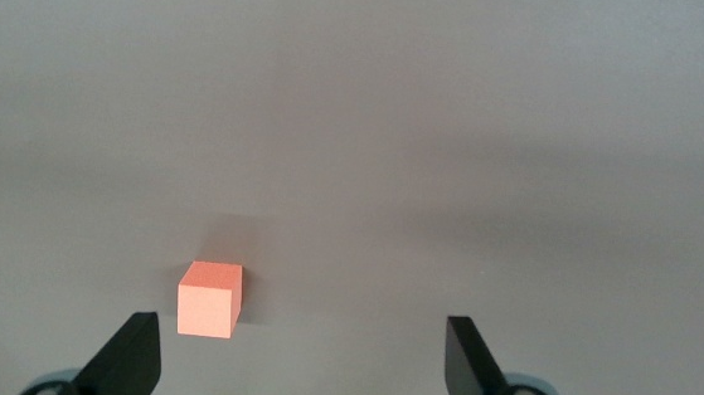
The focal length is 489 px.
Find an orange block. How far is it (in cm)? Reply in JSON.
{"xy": [209, 300], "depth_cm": 54.6}
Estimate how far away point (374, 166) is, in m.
0.561
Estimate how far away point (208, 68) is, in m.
0.534
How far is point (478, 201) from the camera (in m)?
0.571
